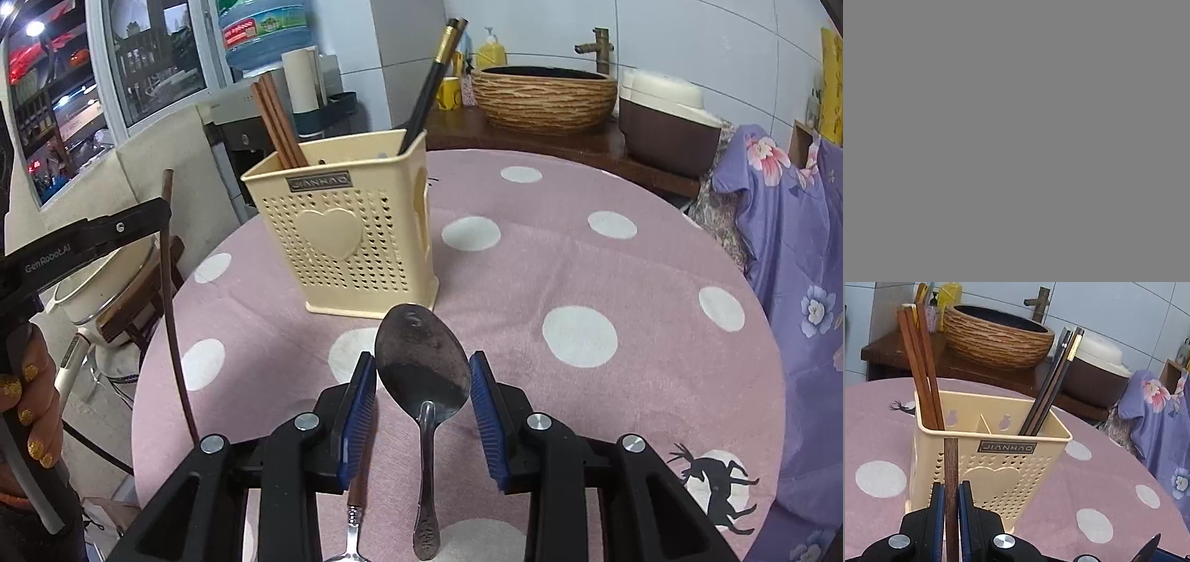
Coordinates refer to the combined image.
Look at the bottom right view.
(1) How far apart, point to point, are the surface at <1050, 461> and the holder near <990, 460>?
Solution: Approx. 6.3 centimetres.
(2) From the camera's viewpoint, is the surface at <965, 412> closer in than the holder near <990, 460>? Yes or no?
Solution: No.
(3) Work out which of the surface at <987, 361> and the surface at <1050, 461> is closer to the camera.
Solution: The surface at <1050, 461>.
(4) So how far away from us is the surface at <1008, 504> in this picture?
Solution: Approx. 27.9 centimetres.
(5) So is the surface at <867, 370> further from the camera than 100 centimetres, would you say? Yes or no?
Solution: No.
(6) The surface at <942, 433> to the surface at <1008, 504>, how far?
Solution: Approx. 12.6 centimetres.
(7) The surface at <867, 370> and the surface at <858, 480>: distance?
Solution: Approx. 61.1 centimetres.
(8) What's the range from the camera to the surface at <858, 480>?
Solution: Approx. 29.9 centimetres.
